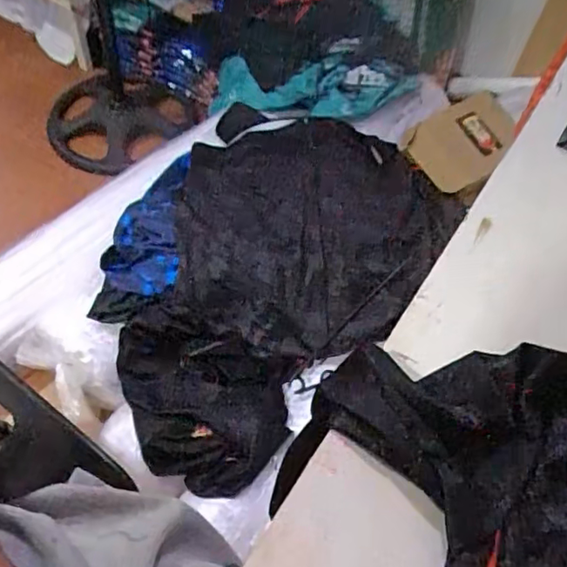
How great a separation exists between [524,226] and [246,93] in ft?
4.847

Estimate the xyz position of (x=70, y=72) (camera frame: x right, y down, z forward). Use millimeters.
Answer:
(-764, -754, 2006)

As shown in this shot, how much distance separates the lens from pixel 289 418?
1.177 metres

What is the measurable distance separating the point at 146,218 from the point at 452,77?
1.164 metres

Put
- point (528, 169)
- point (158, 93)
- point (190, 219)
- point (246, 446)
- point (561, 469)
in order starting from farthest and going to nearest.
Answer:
point (158, 93), point (190, 219), point (246, 446), point (528, 169), point (561, 469)

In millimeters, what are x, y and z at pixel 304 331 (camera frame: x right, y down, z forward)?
(45, 104, 1235)

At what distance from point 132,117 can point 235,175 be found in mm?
660

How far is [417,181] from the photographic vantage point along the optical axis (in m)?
1.400

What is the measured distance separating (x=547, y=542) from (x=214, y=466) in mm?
809

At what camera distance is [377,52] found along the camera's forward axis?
1.798 meters

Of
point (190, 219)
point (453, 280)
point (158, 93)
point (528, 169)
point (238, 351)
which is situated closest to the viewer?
point (453, 280)

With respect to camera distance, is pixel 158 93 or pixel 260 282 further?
pixel 158 93

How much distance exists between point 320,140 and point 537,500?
1069 millimetres

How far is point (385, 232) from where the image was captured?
1.368 m

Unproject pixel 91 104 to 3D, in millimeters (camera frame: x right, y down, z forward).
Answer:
(-649, -604, 1900)

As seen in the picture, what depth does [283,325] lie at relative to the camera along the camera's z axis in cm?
123.9

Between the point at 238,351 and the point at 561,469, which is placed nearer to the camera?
the point at 561,469

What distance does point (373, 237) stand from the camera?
135.2 cm

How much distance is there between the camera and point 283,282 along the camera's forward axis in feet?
4.112

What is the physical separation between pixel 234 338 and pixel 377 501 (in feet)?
2.789

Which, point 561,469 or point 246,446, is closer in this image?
point 561,469

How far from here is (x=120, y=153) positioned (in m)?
1.834

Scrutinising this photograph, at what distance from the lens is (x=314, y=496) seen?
15.79 inches
